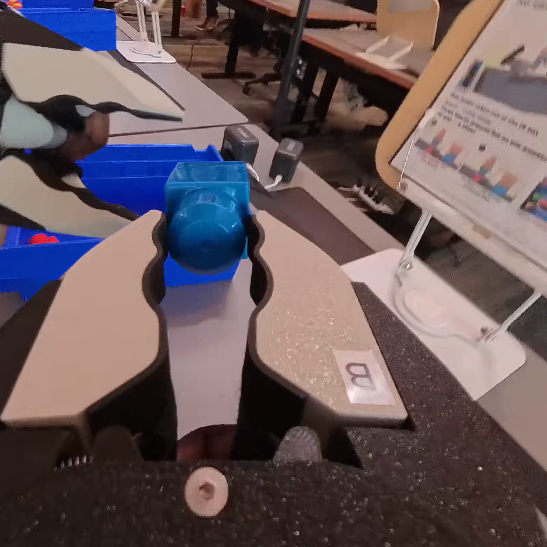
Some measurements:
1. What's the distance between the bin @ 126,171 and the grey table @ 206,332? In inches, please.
11.0 inches.
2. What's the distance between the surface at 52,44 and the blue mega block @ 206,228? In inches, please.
5.0 inches.
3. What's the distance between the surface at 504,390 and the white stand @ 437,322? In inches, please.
3.9 inches.
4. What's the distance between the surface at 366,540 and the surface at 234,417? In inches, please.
13.9 inches.
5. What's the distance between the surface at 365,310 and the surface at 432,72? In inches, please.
18.5 inches.
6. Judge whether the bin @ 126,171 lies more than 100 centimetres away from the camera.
No.
